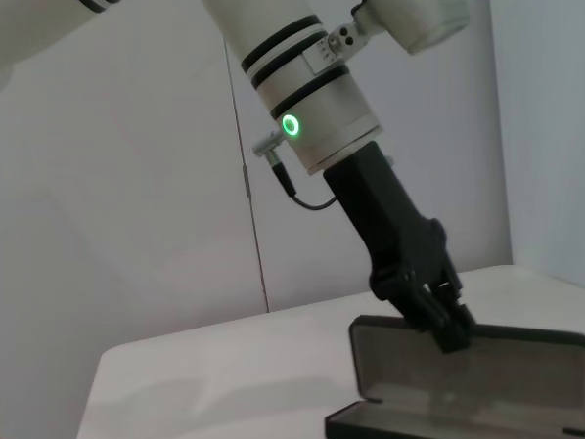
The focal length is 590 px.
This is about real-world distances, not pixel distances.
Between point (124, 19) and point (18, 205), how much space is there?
0.843 feet

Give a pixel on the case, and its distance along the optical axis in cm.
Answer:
[473,381], 41.6 cm

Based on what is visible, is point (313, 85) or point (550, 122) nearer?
point (313, 85)

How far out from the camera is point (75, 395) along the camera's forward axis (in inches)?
30.71

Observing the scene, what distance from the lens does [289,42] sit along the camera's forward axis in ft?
1.12

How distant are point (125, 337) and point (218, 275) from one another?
5.67 inches

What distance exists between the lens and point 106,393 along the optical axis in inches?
24.13

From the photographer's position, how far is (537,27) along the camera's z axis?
715 millimetres

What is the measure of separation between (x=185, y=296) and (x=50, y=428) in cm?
24.5

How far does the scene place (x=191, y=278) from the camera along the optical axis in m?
0.78

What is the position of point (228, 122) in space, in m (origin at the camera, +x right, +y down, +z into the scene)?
(-0.081, -0.122, 0.750)

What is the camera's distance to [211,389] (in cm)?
58.8

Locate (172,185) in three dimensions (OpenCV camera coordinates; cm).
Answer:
(-15.1, -4.3, 75.2)

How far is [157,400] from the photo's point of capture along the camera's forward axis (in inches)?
22.93

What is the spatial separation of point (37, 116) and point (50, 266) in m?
0.18

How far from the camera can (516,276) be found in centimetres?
81.6
